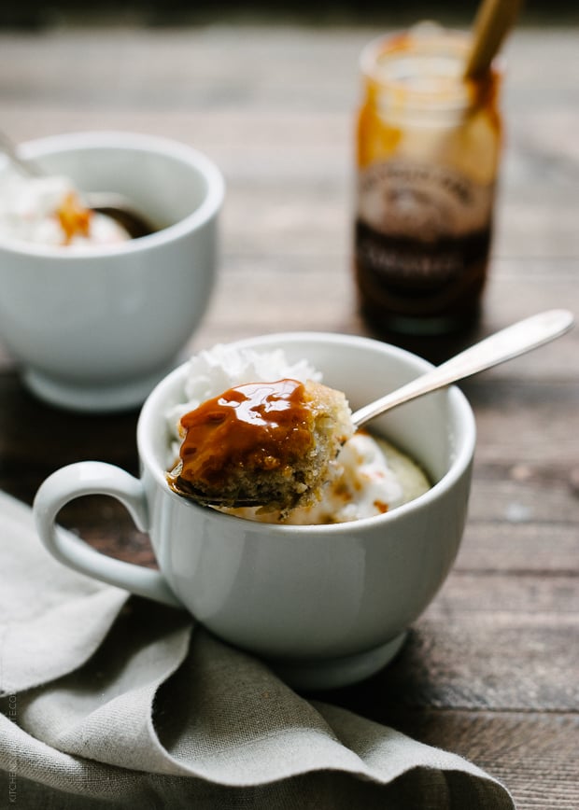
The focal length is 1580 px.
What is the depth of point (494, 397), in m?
0.62
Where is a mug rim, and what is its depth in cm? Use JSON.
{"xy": [321, 530], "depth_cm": 43.9}
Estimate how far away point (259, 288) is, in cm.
69.6
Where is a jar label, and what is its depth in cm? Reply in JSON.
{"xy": [421, 239], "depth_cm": 63.4}
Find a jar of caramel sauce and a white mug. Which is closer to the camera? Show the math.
Jar of caramel sauce: at (424, 184), depth ≈ 62.2 cm
White mug: at (276, 564), depth ≈ 44.4 cm
Comparison: 44.4 < 62.2
Closer: white mug
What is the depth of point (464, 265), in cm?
64.1
